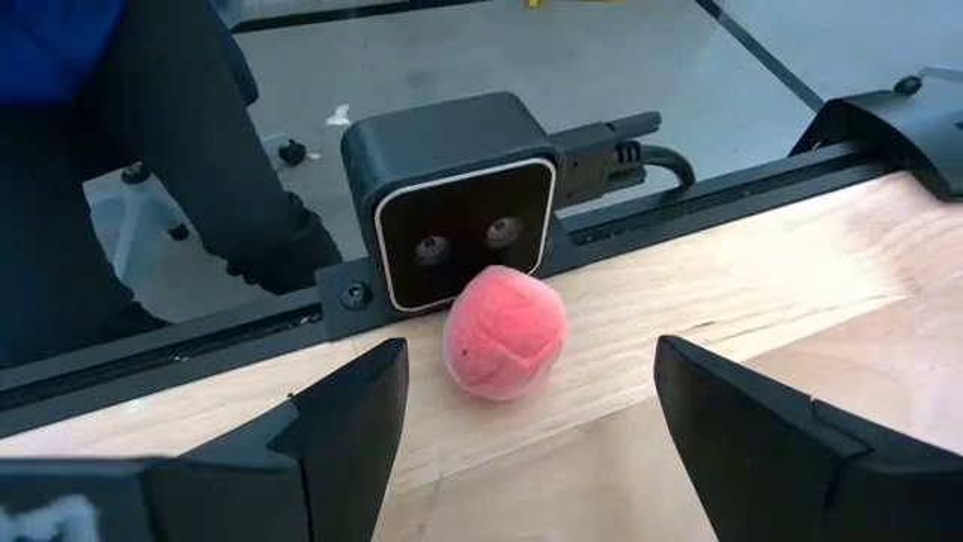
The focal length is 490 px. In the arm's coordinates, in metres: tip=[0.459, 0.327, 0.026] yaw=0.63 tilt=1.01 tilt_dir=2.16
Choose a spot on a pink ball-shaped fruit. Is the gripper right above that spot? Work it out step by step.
Pink ball-shaped fruit: at (507, 331)
Where the gripper would land: (526, 368)
Gap right in the picture ~ -0.004 m
Gap up in the picture ~ 0.006 m
Picture right, in the arm's axes = (cos(yaw), sin(yaw)) = (cos(0.63), sin(0.63)) = (0.808, 0.589)
Picture up, in the arm's axes = (-sin(yaw), cos(yaw)) = (-0.589, 0.808)
Move = gap right * picture right + gap up * picture up = -0.004 * (0.808, 0.589) + 0.006 * (-0.589, 0.808) = (-0.007, 0.002) m
Goal = tip + move = (0.459, 0.327) + (-0.007, 0.002) = (0.452, 0.329) m
Distance to move = sqrt((-0.007)**2 + 0.002**2) = 0.007 m
Lined up (within 0.02 m)? 0.007 < 0.02, so yes
